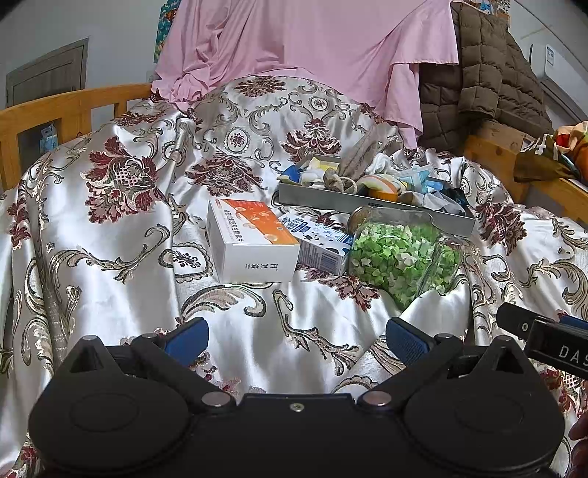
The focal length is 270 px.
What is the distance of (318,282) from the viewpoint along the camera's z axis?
0.300m

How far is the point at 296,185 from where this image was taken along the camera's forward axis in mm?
458

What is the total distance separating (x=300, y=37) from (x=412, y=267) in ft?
3.652

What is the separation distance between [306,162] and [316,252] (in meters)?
0.363

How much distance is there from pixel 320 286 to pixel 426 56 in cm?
92.5

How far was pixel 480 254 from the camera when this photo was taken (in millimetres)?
391

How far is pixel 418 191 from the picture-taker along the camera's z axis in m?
0.480

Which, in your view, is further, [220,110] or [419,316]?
[220,110]

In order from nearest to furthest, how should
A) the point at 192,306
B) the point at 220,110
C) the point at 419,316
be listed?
1. the point at 192,306
2. the point at 419,316
3. the point at 220,110

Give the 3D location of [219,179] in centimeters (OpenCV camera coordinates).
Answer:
(-14.1, -13.4, 47.6)

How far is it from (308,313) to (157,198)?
22.0cm

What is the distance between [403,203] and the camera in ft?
1.484

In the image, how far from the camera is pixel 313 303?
0.906 feet

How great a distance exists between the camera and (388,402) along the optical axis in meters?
0.057

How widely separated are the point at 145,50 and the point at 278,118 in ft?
3.217

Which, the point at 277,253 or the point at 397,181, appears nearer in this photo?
the point at 277,253

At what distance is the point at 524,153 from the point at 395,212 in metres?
0.512

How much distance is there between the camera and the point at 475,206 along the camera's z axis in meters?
0.502

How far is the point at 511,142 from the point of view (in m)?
0.567

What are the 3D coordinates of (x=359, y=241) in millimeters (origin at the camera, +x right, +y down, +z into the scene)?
(75, -15, 325)

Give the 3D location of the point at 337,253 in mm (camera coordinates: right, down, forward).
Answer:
(47, 1, 320)

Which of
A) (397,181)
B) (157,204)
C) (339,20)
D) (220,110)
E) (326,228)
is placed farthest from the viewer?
(339,20)

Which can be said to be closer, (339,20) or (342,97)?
(342,97)
